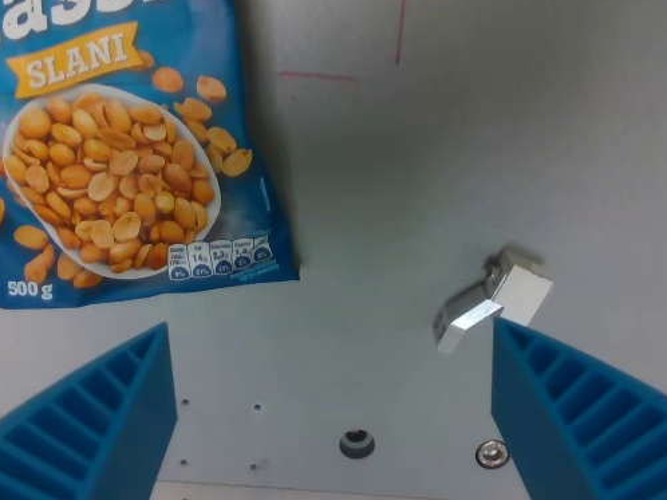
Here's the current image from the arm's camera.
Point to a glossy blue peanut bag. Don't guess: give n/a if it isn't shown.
(93, 128)
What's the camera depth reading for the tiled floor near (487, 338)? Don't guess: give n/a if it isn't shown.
n/a
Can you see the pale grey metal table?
yes
